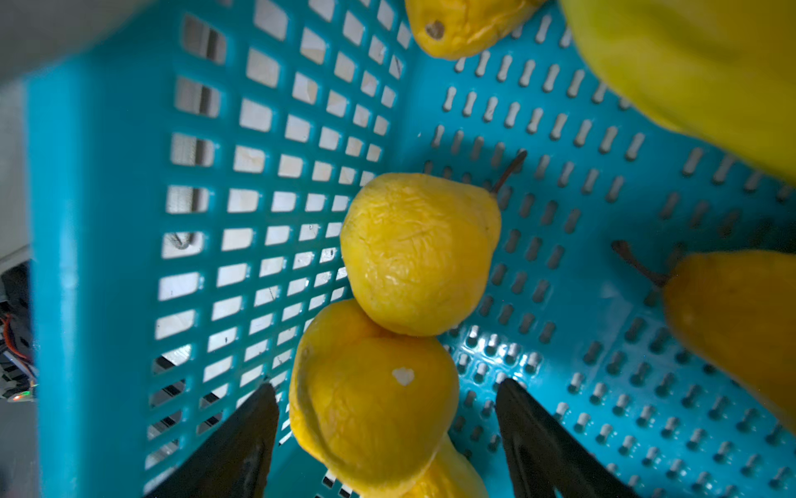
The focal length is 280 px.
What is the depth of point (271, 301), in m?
0.100
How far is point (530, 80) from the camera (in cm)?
11.0
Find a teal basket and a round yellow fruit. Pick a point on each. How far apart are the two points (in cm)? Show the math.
Teal basket: at (214, 133), depth ~ 6.4 cm
Round yellow fruit: at (374, 382), depth ~ 8.6 cm
Gap across the image ~ 7.4 cm
Depth gap = 8.6 - 6.4 = 2.2 cm
Distance = sqrt(gap across the image**2 + depth gap**2) = sqrt(7.4**2 + 2.2**2) = 7.7 cm
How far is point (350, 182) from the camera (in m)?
0.112
